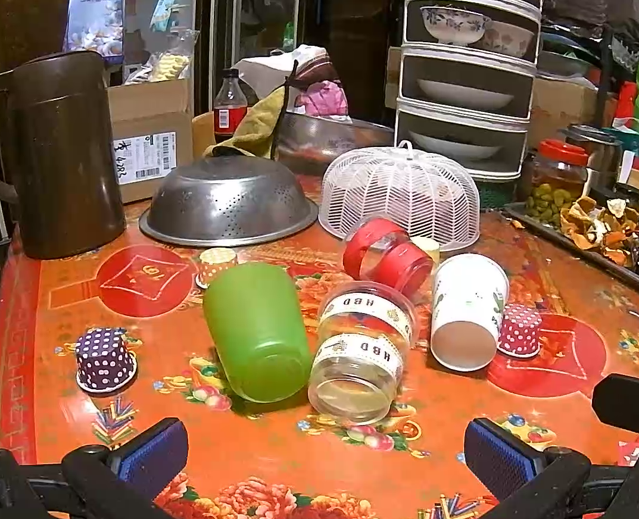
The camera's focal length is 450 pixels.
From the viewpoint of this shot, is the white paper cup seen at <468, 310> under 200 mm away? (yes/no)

no

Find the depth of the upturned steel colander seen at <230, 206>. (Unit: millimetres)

554 mm

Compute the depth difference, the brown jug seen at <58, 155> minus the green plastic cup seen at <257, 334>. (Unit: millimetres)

196 mm

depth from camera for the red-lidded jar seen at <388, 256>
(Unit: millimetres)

408 mm

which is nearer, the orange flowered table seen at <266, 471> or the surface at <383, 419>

the orange flowered table seen at <266, 471>

